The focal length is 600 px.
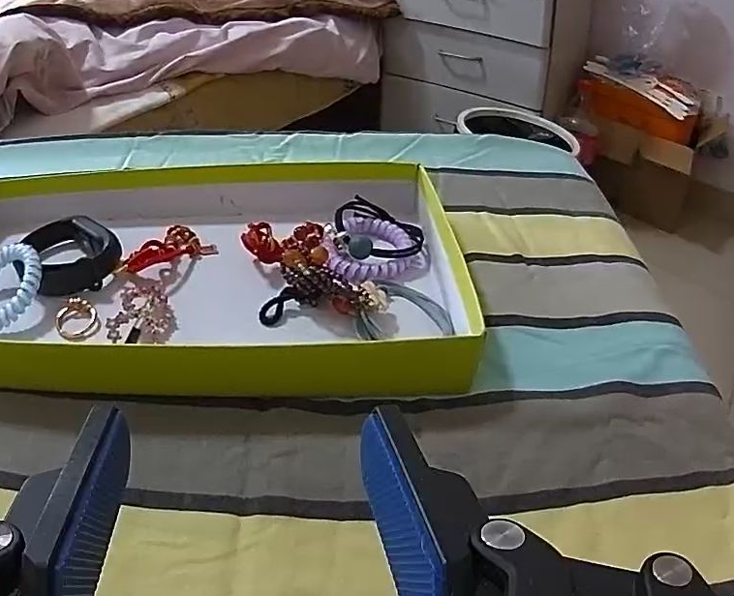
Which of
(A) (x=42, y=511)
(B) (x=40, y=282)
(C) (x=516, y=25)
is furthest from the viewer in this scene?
(C) (x=516, y=25)

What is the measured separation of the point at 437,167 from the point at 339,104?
95.1 cm

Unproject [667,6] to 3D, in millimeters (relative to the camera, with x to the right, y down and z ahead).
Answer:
(784, -688, 1214)

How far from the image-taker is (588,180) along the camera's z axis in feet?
1.373

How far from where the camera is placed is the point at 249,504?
20.4cm

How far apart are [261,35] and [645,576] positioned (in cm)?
106.4

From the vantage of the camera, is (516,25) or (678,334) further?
(516,25)

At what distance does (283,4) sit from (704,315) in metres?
1.076

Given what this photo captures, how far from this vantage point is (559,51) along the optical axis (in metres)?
1.137

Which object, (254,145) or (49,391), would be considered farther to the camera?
(254,145)

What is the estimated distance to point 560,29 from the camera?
1098 mm

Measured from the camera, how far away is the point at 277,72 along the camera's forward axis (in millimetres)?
1054

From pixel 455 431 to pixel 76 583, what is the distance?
18.2cm

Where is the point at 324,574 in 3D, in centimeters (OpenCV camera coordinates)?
(-1.1, 9.3, 18.6)

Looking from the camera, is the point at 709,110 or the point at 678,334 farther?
the point at 709,110

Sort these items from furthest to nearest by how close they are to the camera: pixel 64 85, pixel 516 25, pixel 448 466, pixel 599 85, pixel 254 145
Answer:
pixel 599 85 > pixel 516 25 > pixel 64 85 > pixel 254 145 > pixel 448 466

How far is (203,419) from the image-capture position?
0.233 metres

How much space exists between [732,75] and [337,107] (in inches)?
40.55

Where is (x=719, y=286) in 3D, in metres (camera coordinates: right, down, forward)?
(0.824, -0.016, 1.201)

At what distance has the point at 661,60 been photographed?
130.4cm

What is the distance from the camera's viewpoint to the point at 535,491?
0.707ft

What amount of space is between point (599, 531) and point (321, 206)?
9.43 inches

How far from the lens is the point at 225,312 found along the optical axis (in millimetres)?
282
